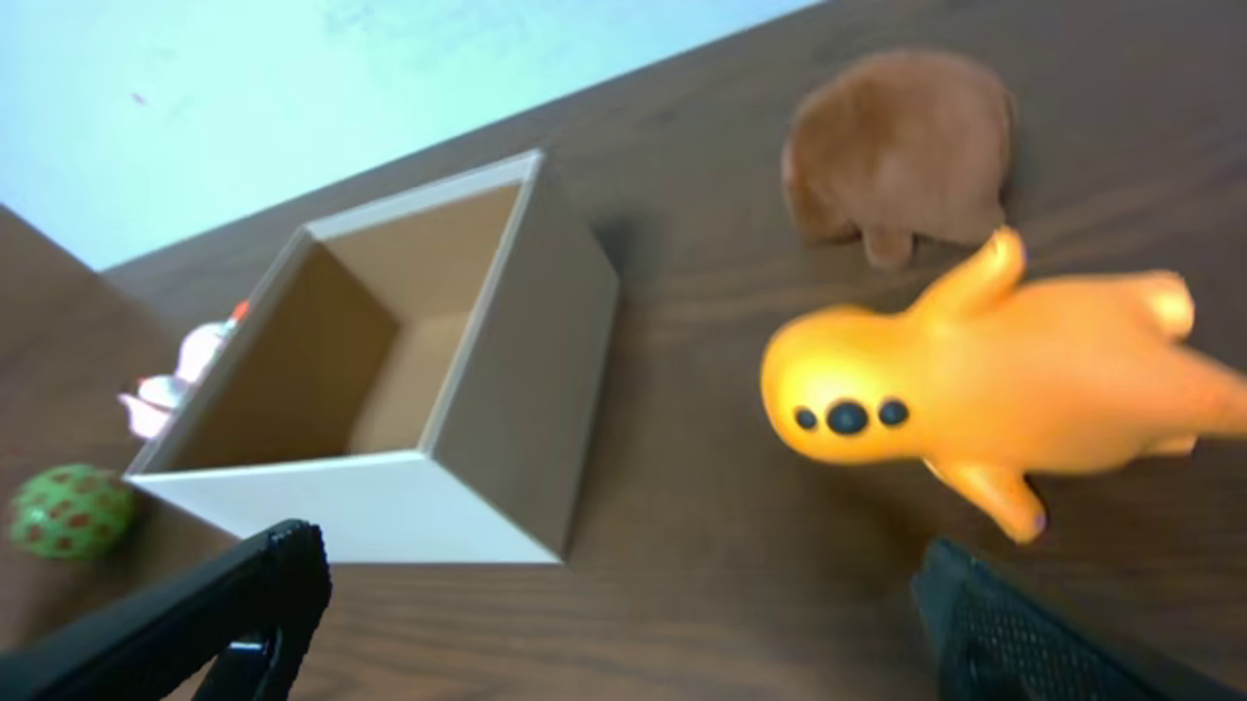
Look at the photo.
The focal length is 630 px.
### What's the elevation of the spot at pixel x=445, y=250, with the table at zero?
56 millimetres

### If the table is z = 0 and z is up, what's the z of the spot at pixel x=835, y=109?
74 millimetres

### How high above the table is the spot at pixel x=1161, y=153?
0 millimetres

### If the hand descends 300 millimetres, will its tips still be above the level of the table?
nope

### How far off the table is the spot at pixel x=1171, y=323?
50 millimetres

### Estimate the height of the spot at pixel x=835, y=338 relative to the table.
65 millimetres

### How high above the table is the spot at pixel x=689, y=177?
0 millimetres

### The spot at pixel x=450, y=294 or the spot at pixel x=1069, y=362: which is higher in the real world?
the spot at pixel x=1069, y=362

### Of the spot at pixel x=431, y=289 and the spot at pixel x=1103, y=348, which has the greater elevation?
the spot at pixel x=1103, y=348

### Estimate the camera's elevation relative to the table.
248 millimetres

